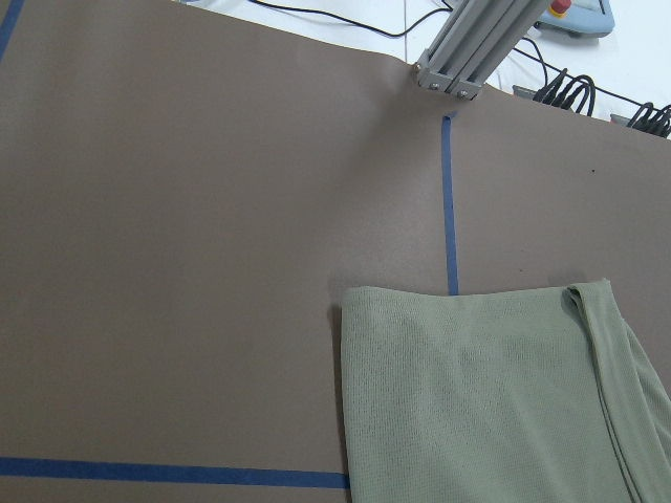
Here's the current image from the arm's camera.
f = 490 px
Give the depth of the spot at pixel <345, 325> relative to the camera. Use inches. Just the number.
15.1
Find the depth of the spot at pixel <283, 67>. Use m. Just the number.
0.464
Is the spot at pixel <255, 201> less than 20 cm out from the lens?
no
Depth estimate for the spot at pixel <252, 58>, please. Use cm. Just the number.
45.7
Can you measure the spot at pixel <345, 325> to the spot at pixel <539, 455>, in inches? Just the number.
7.5
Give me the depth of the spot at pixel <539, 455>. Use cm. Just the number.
39.4
